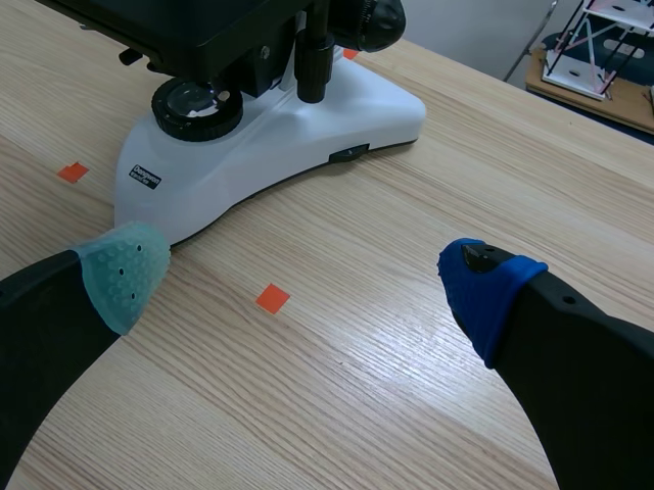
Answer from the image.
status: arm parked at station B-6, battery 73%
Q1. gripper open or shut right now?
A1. The gripper is open.

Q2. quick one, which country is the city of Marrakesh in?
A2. Morocco

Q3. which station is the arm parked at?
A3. Station B-6

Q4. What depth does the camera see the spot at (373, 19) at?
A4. approximately 30.0 cm

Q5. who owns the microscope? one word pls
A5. Unknown

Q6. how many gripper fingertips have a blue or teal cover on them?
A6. Two fingertips

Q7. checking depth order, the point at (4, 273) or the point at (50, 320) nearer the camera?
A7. the point at (50, 320)

